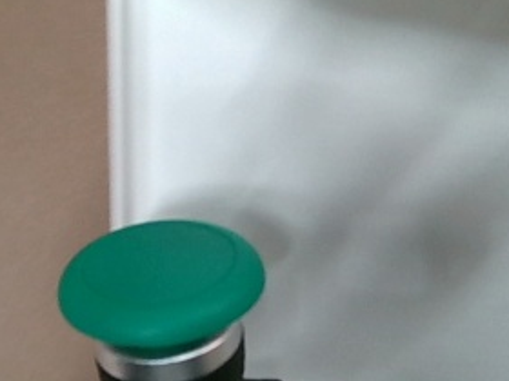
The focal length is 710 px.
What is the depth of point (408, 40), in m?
0.21
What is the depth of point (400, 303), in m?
0.23
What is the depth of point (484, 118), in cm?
20.7
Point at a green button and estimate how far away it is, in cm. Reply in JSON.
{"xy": [155, 287], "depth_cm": 12.6}
